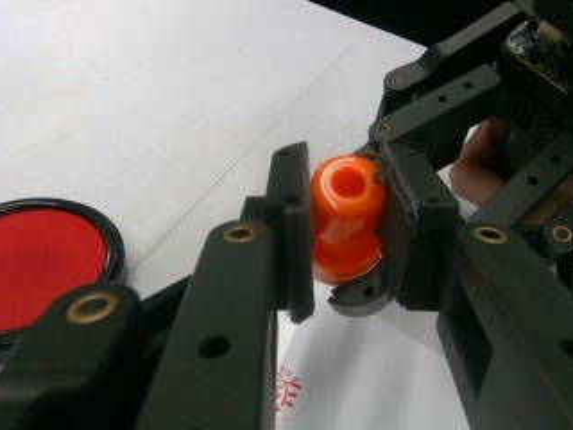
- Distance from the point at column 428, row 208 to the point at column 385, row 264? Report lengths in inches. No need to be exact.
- 1 inch
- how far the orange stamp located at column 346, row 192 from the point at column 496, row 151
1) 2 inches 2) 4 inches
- 2
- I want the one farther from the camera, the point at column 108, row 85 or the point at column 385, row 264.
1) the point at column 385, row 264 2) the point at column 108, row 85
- 2
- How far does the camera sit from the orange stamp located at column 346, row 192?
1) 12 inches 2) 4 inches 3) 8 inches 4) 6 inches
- 2
